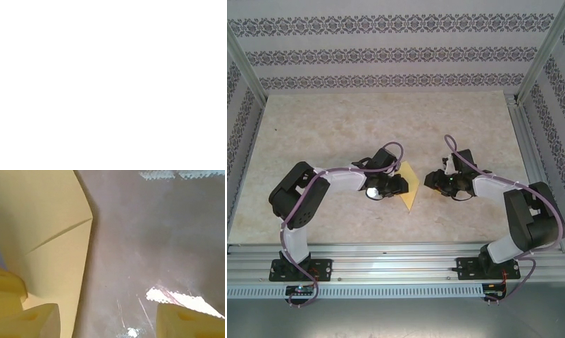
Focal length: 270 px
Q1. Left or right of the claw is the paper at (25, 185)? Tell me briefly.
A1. My answer: left.

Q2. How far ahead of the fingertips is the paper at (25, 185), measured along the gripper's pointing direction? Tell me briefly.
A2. That'd be 8.6 cm.

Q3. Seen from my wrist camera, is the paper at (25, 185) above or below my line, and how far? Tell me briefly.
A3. It's 1.8 cm up.

